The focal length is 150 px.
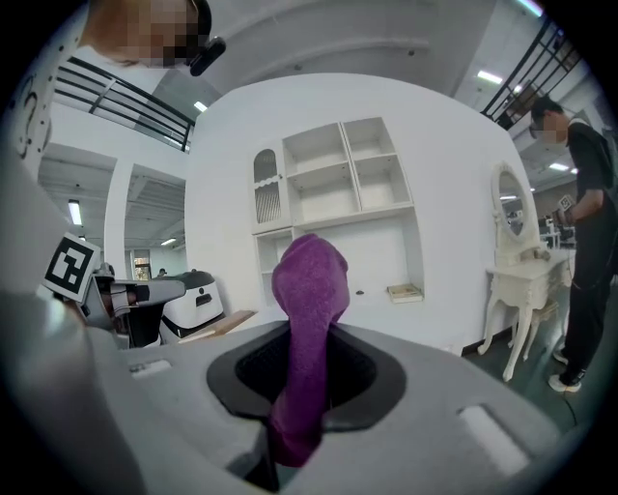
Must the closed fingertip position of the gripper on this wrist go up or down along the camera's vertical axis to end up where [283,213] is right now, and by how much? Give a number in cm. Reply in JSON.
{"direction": "up", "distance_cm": 26.5}

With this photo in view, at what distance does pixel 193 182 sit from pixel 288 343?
2234 millimetres

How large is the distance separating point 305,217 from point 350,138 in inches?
26.61

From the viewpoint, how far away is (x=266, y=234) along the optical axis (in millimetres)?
891

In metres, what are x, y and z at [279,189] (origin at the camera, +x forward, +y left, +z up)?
(0.849, 0.196, 0.369)

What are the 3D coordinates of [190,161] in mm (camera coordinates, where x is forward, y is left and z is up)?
(1512, 1698, 1222)

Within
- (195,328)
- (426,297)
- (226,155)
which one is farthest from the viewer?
(226,155)

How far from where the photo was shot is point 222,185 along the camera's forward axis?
1.310 meters

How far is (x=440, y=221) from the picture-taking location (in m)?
0.813

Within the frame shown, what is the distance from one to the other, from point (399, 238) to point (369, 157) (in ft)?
1.847

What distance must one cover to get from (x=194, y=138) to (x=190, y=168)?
0.589m

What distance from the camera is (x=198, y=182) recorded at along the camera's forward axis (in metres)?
1.436

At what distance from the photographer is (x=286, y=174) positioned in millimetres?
844

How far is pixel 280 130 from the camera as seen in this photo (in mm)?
1124

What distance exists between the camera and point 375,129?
0.790 meters

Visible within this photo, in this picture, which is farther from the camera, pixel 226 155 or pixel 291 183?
pixel 226 155

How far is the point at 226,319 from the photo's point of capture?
0.941 meters

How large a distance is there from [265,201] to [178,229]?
3619 mm

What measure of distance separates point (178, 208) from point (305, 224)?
290.7 cm

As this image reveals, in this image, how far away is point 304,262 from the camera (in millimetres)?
105

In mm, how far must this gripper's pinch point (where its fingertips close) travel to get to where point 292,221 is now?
767

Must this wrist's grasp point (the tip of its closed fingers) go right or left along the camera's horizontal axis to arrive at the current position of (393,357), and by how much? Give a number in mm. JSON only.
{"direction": "right", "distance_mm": 45}

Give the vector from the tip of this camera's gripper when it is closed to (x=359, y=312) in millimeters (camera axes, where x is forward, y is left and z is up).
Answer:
(569, -250, -269)

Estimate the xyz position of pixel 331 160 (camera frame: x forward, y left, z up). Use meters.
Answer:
(1.011, -0.157, 0.674)

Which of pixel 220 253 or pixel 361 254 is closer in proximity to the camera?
pixel 361 254

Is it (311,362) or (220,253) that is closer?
(311,362)

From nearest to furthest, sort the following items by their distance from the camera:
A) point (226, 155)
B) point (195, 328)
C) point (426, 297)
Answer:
point (426, 297), point (195, 328), point (226, 155)
